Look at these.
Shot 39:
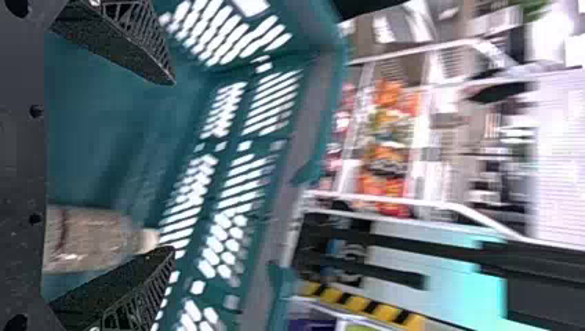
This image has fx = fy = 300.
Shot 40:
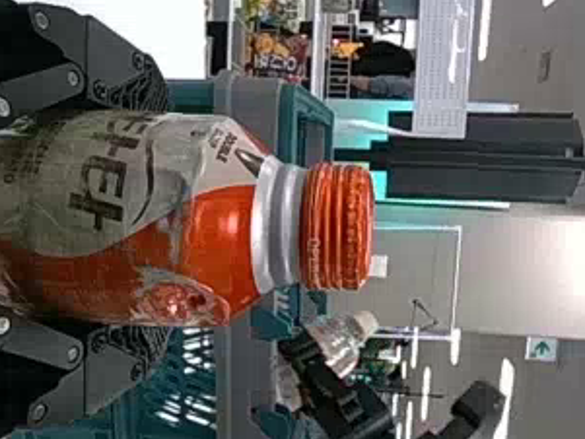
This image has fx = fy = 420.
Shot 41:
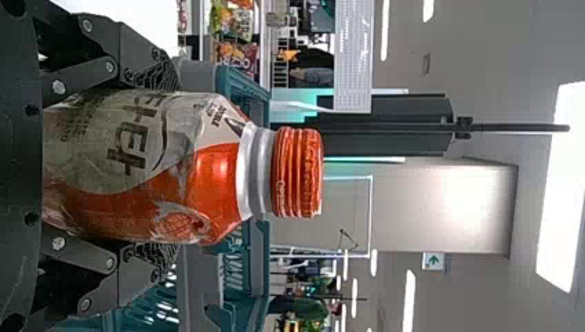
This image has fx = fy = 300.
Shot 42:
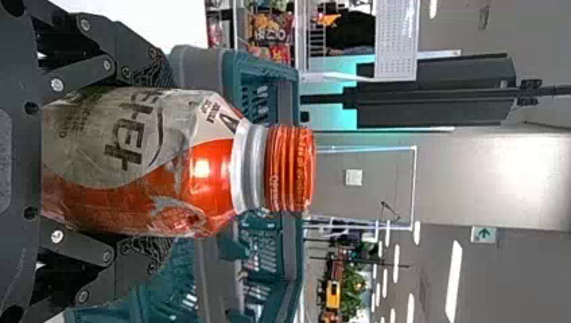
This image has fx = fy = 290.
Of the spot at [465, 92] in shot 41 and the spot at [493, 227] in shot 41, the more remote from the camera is the spot at [465, 92] in shot 41.
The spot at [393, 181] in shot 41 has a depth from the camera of 2.318 m.
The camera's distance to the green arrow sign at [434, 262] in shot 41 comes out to 3.342 m.
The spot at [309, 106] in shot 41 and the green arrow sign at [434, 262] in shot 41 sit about 2.799 m from each other.
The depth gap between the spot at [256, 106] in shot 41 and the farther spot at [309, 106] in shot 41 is 0.843 m.
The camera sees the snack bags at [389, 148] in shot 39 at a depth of 1.350 m.
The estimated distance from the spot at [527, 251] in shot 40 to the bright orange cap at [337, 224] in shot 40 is 2.427 m.
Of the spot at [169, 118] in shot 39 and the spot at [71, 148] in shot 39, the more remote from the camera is the spot at [169, 118] in shot 39.
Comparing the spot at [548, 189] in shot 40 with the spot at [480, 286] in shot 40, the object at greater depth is the spot at [480, 286] in shot 40.
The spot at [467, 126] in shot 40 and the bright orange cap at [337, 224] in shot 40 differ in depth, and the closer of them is the bright orange cap at [337, 224] in shot 40.
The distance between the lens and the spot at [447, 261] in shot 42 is 4.483 m.
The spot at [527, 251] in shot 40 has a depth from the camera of 2.190 m.
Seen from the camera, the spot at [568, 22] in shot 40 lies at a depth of 3.368 m.
